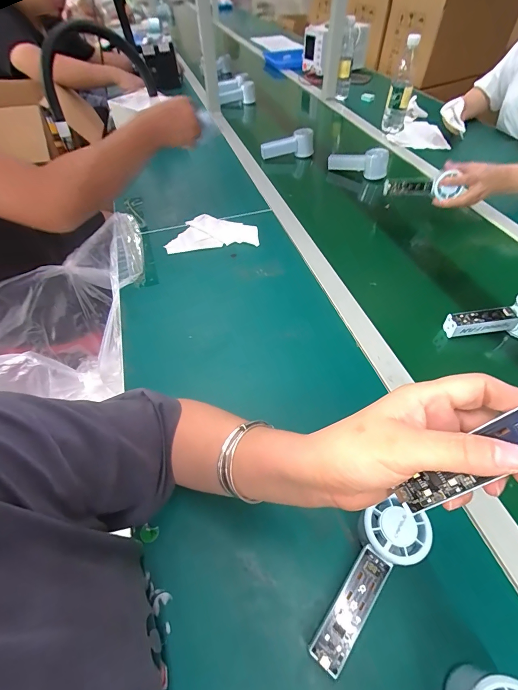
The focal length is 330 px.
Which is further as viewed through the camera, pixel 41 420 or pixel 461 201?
pixel 461 201

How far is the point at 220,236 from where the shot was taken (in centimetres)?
70.1

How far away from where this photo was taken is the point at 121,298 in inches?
23.92

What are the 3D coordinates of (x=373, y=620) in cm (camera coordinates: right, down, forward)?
(10.2, 24.4, 29.6)

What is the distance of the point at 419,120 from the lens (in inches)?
44.14

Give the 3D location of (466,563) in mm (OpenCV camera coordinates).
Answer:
(188, 198, 302)

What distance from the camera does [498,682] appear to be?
0.237 metres

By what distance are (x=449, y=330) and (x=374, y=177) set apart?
55.8 centimetres

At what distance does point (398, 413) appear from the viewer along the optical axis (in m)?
0.198

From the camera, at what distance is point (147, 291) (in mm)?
610

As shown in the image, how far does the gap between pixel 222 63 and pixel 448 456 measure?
1942 millimetres

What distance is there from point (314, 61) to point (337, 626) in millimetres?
1899

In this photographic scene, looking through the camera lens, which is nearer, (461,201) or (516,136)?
(461,201)

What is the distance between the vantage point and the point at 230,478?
0.890ft

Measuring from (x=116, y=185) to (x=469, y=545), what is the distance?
2.523 feet

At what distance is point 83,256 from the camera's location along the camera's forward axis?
798mm

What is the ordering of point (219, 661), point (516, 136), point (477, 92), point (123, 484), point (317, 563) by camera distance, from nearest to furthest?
point (123, 484)
point (219, 661)
point (317, 563)
point (516, 136)
point (477, 92)

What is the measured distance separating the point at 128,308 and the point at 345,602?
20.09 inches

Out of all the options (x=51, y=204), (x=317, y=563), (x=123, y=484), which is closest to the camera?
(x=123, y=484)

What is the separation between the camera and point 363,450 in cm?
18.9

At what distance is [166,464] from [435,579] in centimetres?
26.8

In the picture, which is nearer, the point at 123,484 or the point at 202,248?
the point at 123,484

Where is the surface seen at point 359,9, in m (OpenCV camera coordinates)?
(0.616, -2.056, 2.044)
